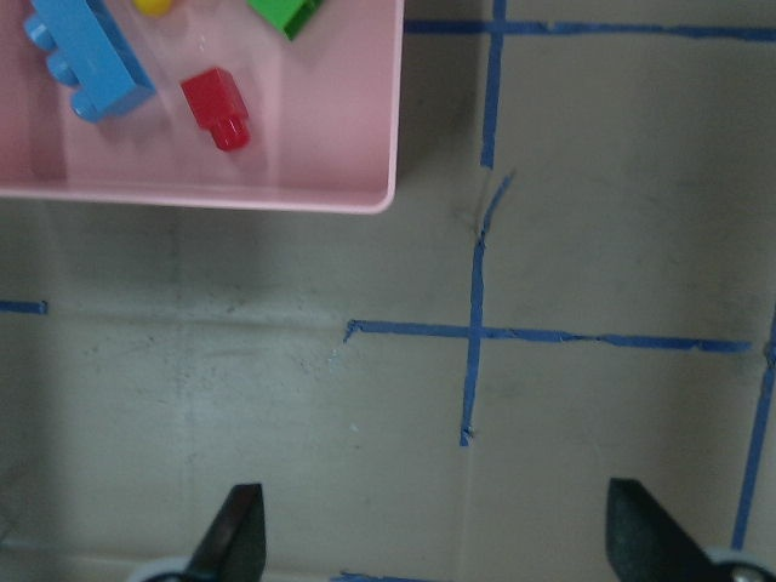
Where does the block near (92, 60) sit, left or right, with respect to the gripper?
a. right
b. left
b.
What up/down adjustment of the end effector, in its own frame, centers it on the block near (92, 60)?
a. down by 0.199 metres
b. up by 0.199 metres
b.
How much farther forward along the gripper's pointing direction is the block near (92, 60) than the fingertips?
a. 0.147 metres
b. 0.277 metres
b.
